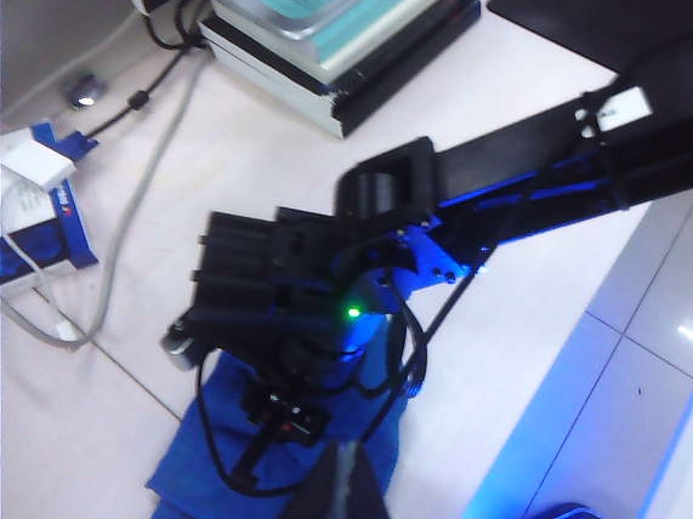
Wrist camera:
Distance and direction, both horizontal and vertical, from the gripper's aim to the wide blue rag? Report lengths in mm.
left: 153, down: 292
Still short of the wide blue rag after the jaws advance 100 millimetres straight ahead?
yes
